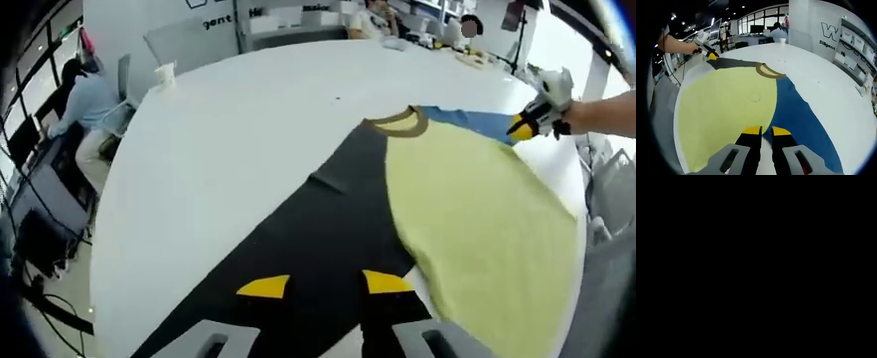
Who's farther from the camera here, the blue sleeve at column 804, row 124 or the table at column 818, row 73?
The table.
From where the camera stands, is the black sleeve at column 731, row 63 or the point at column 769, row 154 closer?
The point at column 769, row 154.
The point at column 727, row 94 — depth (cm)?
21.0 cm.
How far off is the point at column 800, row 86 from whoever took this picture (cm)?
24.6 cm.
